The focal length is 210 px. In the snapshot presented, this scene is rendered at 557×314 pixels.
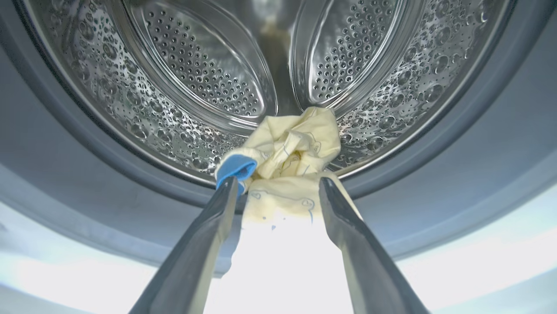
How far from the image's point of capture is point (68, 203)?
0.123 m

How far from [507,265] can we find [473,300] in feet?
0.136

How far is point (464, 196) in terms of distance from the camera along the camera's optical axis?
124 mm

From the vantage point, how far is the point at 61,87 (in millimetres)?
139

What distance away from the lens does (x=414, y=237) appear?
0.135m

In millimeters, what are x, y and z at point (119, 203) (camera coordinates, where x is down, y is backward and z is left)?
(37, -150, 115)

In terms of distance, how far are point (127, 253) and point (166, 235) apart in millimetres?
27

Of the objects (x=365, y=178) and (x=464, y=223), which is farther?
(x=365, y=178)

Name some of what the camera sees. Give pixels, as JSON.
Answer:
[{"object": "drum", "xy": [196, 65]}]

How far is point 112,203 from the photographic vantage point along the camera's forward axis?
14.6 centimetres

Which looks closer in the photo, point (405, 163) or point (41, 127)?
point (41, 127)

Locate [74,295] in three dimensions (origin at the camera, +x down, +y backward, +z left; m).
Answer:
(0.120, -0.165, 0.170)

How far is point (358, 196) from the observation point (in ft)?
0.604

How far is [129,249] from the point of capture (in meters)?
0.139

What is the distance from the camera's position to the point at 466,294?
0.547 ft

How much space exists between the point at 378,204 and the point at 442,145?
2.47 inches

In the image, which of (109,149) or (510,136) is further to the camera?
(109,149)

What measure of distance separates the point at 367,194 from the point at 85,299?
256mm
